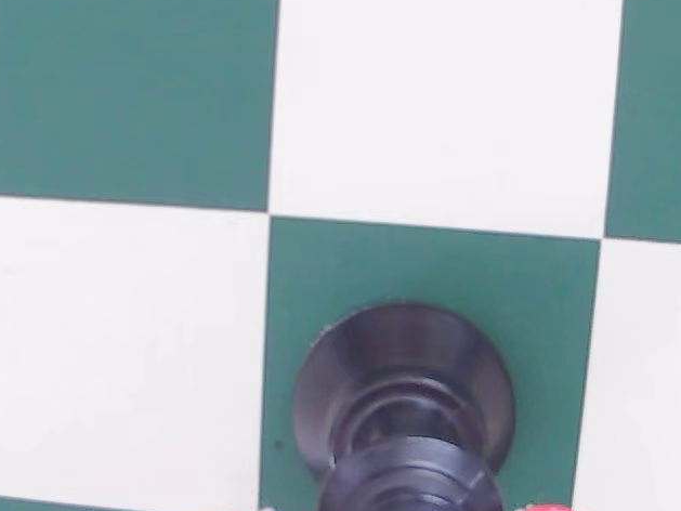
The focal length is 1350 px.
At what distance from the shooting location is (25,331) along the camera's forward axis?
0.507 ft

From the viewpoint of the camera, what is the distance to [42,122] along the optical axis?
0.149 meters

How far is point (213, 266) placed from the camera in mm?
151

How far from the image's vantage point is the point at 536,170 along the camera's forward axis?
14.6cm

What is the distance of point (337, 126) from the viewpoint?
147 mm

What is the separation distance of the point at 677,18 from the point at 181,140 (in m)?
0.057

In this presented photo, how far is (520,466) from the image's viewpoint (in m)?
0.153

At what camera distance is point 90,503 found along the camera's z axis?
0.159 metres

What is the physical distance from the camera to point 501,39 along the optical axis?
5.66 inches

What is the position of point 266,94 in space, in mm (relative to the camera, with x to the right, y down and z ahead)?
(-8, -18, 147)

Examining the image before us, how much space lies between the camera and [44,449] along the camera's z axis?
158 mm

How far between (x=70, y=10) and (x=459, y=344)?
57 millimetres

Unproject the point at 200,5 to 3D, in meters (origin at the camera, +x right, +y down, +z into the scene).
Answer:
(-0.016, -0.028, 0.145)

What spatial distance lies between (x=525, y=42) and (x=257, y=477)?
0.194 feet

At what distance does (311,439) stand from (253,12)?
47mm

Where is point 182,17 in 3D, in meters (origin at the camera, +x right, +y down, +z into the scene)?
(-0.018, -0.026, 0.146)
